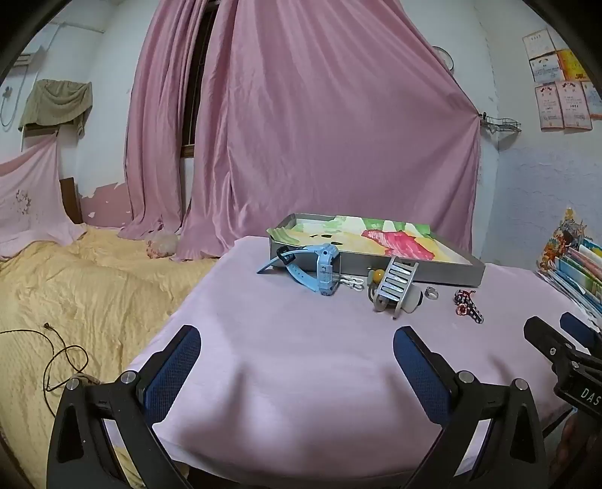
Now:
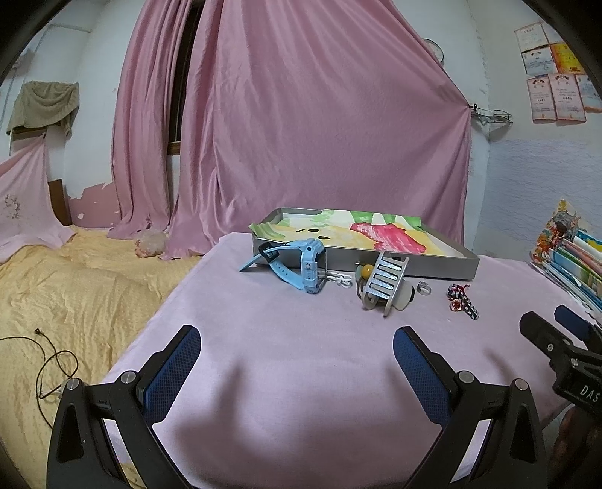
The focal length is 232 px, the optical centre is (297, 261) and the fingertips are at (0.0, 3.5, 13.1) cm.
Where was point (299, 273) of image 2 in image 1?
[315, 276]
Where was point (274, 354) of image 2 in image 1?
[286, 352]
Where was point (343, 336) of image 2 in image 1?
[354, 336]
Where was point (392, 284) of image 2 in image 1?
[402, 287]
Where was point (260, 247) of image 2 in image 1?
[278, 250]
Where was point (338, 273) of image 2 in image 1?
[351, 277]
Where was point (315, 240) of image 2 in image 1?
[330, 245]
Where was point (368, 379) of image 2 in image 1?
[373, 378]
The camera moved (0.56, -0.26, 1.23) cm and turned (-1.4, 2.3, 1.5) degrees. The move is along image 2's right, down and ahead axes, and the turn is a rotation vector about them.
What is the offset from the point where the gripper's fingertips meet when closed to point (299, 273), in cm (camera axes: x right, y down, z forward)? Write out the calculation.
In image 1: (315, 276)
Lens distortion: small
With the camera's turn undone = (315, 276) rotated by (1.4, -2.3, -1.5) degrees = (306, 270)
Shift in x = 306 − 299 = 7 px, too small to triangulate
Estimated depth ≈ 27.3 cm
Right of the camera = (x − centre x) × depth ÷ focal length = (299 − 297) × 27.3 ÷ 232 = 0.2 cm
Down from the camera = (y − centre y) × depth ÷ focal length = (273 − 261) × 27.3 ÷ 232 = 1.4 cm
From the fingertips = (right, down, depth) − fingertips = (0.2, 1.4, 27.3) − (0.0, 3.5, 13.1) = (0.2, -2.1, 14.2) cm
Is that point where the fingertips would close? no
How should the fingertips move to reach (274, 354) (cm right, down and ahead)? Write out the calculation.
In image 1: (286, 352)
Lens distortion: small
With the camera's turn undone = (286, 352) rotated by (1.4, -2.3, -1.5) degrees = (279, 346)
Shift in y = 346 − 354 = -8 px, too small to triangulate
Estimated depth ≈ 16.6 cm
Right of the camera ≈ -1.8 cm
Down from the camera ≈ 7.0 cm
From the fingertips = (right, down, depth) − fingertips = (-1.8, 7.0, 16.6) − (0.0, 3.5, 13.1) = (-1.8, 3.5, 3.5) cm
Is that point where the fingertips would close? no
